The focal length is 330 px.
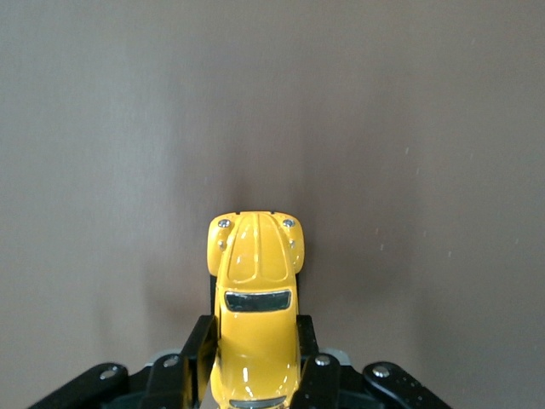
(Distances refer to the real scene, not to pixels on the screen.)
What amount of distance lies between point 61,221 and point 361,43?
0.181 m

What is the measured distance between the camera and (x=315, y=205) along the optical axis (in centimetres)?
18.0

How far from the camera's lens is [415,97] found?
18.4 cm

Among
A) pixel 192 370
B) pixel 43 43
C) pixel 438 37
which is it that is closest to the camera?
pixel 192 370

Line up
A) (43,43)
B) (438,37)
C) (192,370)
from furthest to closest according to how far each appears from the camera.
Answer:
(438,37) → (43,43) → (192,370)

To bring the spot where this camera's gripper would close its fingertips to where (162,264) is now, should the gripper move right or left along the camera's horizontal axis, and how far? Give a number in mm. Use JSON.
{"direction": "left", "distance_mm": 48}

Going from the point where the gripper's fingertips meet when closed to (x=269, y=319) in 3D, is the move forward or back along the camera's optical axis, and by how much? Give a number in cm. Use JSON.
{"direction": "back", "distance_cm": 2.1}

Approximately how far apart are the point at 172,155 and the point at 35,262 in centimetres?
8.6

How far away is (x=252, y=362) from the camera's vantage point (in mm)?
144

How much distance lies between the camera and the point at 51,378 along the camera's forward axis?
0.168 meters

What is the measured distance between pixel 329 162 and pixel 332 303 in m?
0.079

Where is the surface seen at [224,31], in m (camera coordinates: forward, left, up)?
(0.167, 0.026, 0.090)

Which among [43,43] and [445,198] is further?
[445,198]

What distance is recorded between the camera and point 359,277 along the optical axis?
0.614 feet

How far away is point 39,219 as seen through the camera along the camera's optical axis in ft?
0.530

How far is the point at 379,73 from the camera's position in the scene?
0.590 ft

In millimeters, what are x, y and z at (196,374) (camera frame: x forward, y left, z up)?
(126, 30, -64)

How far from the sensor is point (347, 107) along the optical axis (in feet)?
0.586

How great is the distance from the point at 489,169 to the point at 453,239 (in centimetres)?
4.7

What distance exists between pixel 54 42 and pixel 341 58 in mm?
142

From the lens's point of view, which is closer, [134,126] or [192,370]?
[192,370]

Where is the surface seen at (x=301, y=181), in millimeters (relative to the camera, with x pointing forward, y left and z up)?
(178, -14, 14)

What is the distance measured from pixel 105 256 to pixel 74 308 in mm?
31

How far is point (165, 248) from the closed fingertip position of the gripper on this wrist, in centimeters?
6.3

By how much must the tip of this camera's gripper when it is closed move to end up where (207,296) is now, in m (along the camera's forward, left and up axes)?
(0.012, 0.026, 0.015)

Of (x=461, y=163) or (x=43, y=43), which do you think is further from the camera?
(x=461, y=163)

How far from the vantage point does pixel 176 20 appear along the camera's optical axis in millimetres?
164
